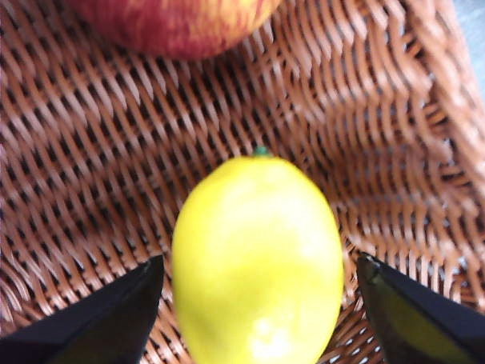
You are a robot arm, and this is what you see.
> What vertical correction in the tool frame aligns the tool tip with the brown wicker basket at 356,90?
Relative to where the jaws point in the wrist view, the brown wicker basket at 356,90 is 60mm up.
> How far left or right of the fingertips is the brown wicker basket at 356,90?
Lining my fingers up with the brown wicker basket at 356,90 takes a sideways move of 34mm right.
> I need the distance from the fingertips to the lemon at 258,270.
The Euclidean distance from the gripper fingertips to the lemon at 258,270 is 24mm.
